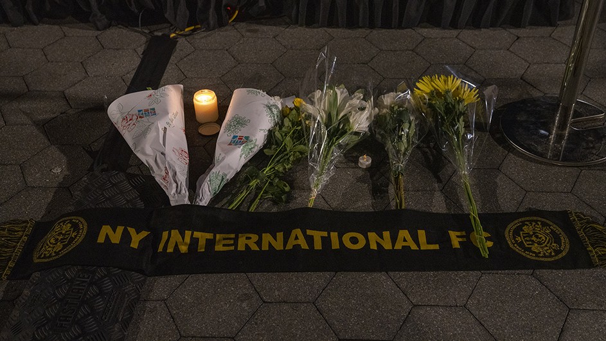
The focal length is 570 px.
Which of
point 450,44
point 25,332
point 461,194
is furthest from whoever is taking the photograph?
point 450,44

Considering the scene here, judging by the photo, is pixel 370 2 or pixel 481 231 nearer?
pixel 481 231

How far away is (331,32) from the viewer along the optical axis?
2.90 m

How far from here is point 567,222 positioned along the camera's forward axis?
1.90 meters

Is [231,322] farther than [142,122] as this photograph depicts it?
No

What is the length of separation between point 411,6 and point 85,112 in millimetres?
1593

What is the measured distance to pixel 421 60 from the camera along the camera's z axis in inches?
106

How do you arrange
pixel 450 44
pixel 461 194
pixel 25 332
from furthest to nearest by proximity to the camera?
pixel 450 44 → pixel 461 194 → pixel 25 332

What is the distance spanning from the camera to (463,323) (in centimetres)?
166

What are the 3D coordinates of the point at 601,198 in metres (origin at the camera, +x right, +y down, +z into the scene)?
(1.05, 0.10, 2.02)

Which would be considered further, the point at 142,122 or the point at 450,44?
the point at 450,44

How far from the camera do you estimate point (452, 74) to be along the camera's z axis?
229 cm

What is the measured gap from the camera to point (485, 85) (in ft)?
8.30

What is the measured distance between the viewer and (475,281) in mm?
1762

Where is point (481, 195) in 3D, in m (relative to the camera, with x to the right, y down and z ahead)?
(0.63, 0.09, 2.04)

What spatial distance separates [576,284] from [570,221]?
242mm

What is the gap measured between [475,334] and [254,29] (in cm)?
190

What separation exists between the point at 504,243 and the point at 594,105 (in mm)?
930

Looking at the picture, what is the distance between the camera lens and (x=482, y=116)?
220 centimetres

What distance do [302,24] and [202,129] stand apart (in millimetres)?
943

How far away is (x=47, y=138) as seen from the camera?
7.59 ft

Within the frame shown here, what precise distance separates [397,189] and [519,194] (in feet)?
1.44

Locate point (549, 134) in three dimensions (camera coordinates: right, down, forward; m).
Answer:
(0.96, -0.14, 2.24)
